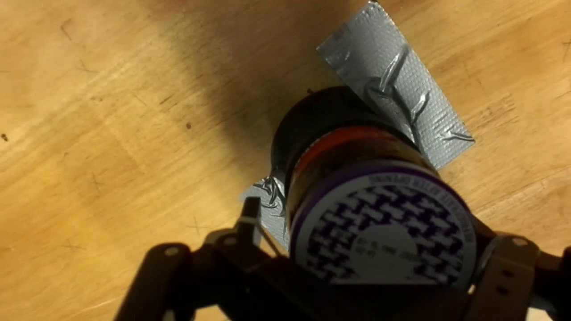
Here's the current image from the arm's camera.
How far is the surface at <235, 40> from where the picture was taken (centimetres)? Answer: 21.9 centimetres
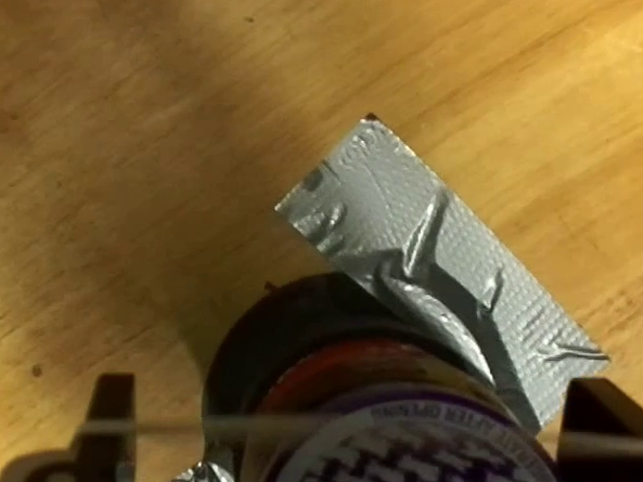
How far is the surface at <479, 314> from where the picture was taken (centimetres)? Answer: 29.3 centimetres
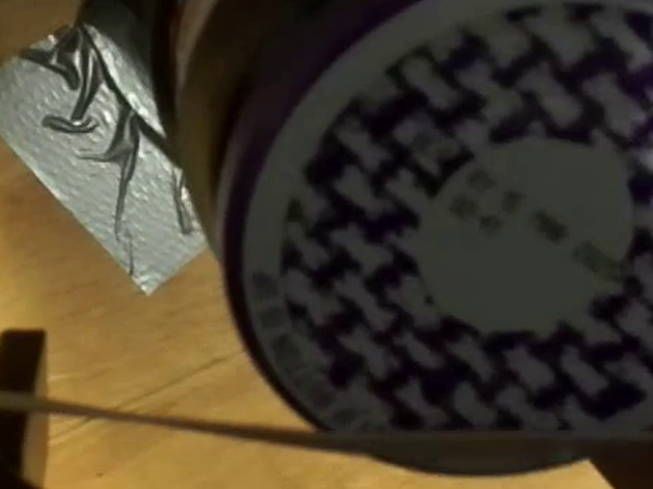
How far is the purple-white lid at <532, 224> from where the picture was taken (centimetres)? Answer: 12.2 centimetres
